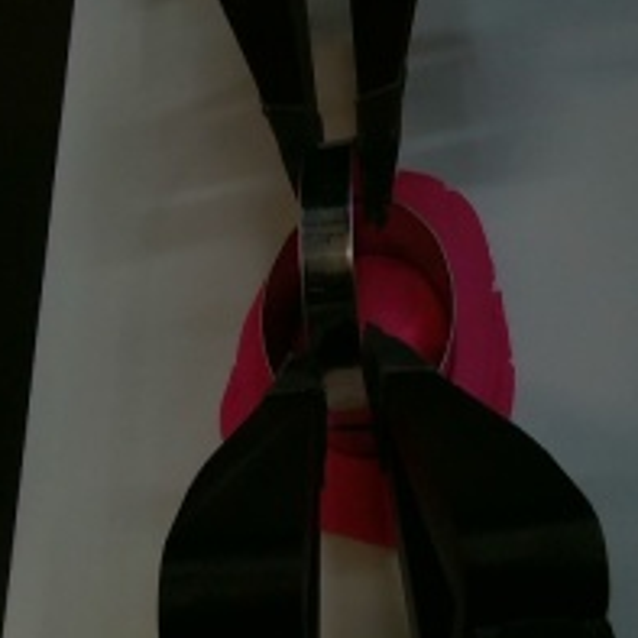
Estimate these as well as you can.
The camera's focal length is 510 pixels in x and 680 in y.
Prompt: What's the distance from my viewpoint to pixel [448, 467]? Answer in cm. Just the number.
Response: 8.7

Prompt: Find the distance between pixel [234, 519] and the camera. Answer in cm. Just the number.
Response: 7.7

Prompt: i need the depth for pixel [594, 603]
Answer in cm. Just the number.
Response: 6.9

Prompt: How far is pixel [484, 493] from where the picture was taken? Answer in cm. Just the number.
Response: 7.9

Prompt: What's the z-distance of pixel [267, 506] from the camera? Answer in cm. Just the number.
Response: 8.0

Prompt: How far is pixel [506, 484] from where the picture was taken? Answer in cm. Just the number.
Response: 8.1

